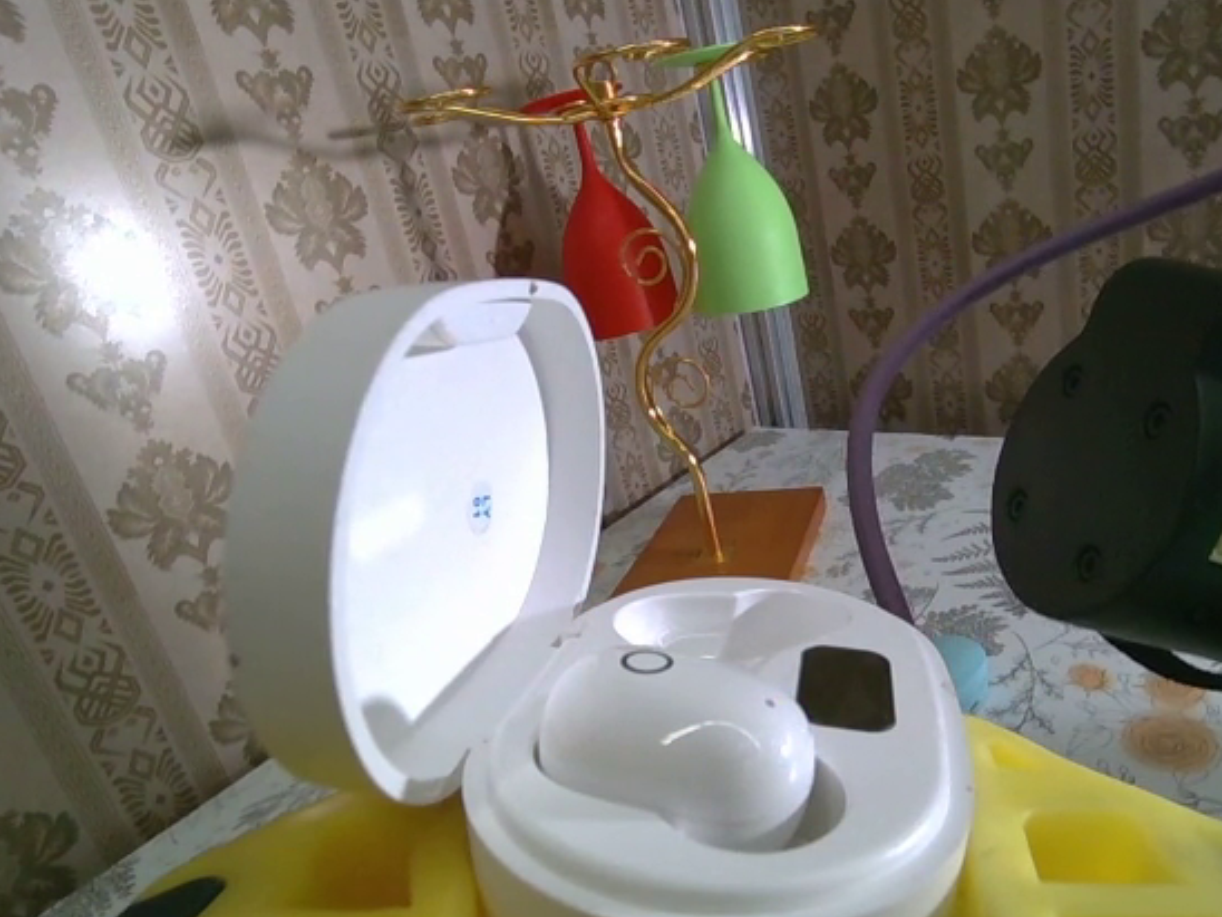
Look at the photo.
Could you estimate how far the seated earbud is from the camera?

6.9 cm

What's the straight distance from the charging case at (418, 498) over to the seated earbud at (690, 739)?

5.1 cm

The length of the seated earbud is what?

2.4 cm

